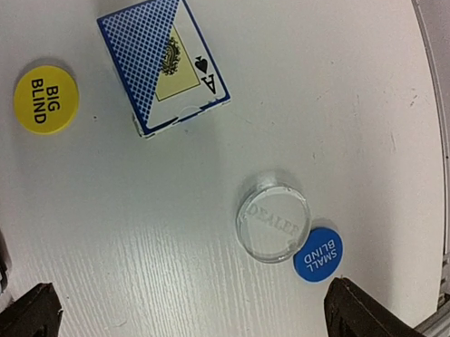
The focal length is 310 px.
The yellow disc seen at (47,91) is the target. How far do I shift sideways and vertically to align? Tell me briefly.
Slide 4.0 inches to the left and 1.3 inches up.
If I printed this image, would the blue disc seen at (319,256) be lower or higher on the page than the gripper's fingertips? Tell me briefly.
In the image, the blue disc seen at (319,256) appears higher than the gripper's fingertips.
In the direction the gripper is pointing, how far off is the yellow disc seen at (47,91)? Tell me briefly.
The yellow disc seen at (47,91) is 5.6 inches ahead.
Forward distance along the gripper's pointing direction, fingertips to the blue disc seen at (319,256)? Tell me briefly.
It's 4.5 inches.
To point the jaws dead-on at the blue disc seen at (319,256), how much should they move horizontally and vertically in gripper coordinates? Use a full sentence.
The gripper should go 4.4 inches to the right and 4.2 inches down.
